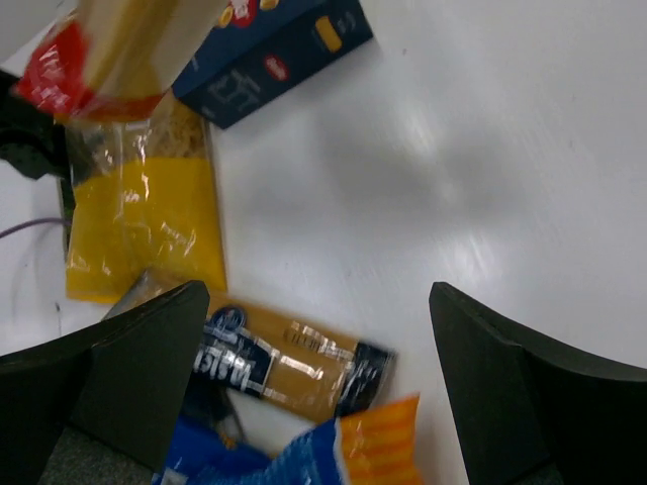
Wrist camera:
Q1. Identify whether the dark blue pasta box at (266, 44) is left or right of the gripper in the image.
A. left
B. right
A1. A

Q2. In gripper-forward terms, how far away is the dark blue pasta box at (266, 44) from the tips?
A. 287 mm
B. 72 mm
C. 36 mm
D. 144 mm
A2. A

